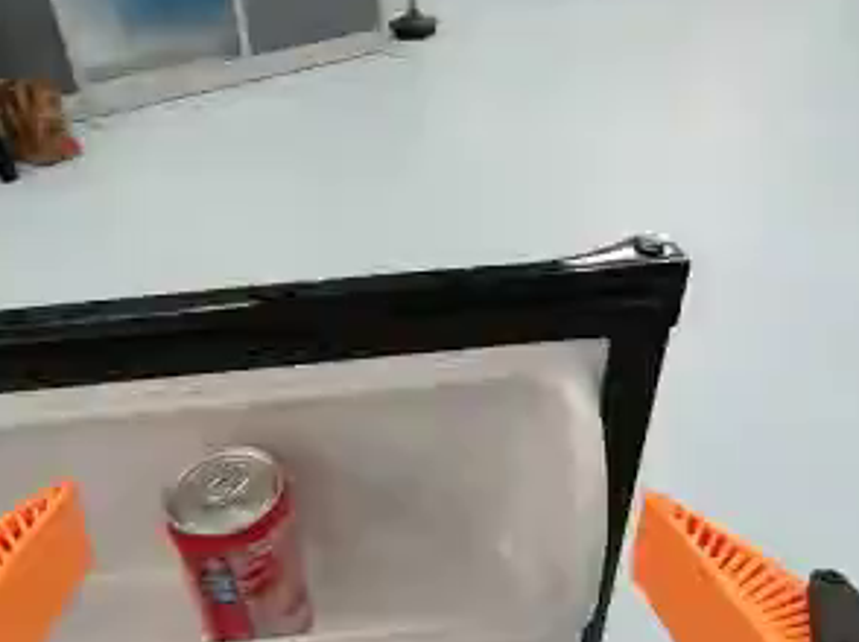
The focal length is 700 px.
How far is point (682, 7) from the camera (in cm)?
433.9
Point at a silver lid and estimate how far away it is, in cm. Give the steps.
Location: (229, 491)
Endpoints: (170, 520), (278, 467)
Apparent span = √((278 − 170)² + (520 − 467)²) = 120 px
Physical span ≈ 5.2 cm
Distance = focal length × physical span / apparent span = 700 × 5.2 / 120 = 30.3 cm
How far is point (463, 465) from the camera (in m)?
0.340
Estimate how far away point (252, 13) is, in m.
3.568
